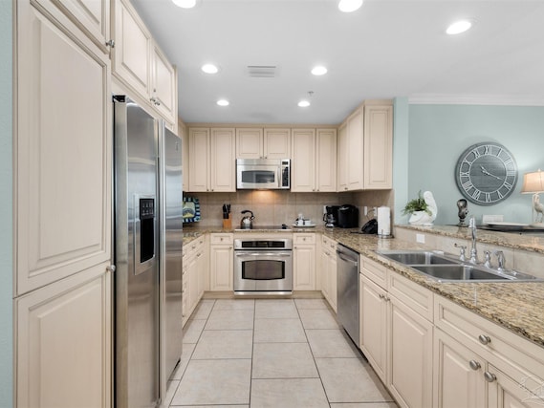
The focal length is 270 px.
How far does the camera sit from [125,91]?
54.5 inches

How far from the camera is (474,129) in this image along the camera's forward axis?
3333 mm

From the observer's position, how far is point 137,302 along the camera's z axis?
1.35 metres

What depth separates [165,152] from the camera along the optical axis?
1.65 meters

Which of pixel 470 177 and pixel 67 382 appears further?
pixel 470 177

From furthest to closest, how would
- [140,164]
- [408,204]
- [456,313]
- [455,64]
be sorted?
[408,204] > [455,64] > [140,164] > [456,313]

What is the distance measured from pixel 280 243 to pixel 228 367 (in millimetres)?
1787

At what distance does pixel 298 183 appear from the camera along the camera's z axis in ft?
13.2

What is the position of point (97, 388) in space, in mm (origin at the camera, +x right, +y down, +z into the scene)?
(-709, 751, 1090)

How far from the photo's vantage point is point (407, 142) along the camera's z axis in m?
3.04

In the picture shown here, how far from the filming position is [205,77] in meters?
2.48

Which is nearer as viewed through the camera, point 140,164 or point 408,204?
point 140,164

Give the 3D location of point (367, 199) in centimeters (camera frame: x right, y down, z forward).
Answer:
(134, -7, 383)

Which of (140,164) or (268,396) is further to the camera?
(268,396)

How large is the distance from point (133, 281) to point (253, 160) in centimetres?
285

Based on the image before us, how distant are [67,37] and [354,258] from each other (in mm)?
2291

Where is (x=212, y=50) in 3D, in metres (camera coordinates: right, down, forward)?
(-0.45, -1.16, 2.03)

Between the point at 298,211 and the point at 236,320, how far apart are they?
198 cm

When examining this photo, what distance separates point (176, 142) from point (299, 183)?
241 cm

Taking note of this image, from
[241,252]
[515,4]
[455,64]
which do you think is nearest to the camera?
[515,4]

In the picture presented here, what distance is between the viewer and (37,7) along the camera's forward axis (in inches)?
29.9

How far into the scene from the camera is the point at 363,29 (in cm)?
180

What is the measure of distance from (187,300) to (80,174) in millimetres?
2133
